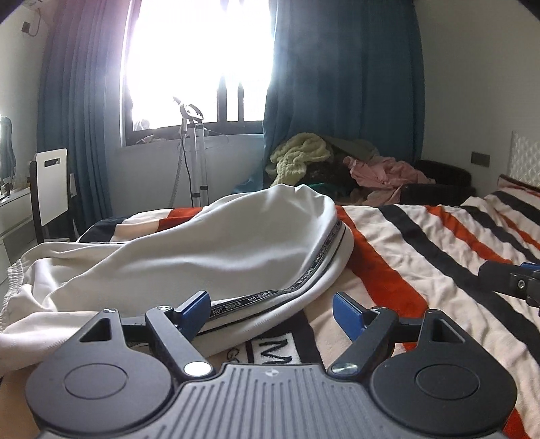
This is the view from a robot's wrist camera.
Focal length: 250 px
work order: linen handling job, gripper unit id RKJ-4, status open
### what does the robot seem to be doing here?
it seems to be handling or spreading out a big piece of white fabric on the bed.

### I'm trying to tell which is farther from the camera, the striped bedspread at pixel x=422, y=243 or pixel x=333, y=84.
pixel x=333, y=84

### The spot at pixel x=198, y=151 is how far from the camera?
approximately 1.60 metres

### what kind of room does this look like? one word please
bedroom

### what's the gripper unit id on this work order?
the gripper unit id is RKJ-4.

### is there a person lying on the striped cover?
no, nobody's there

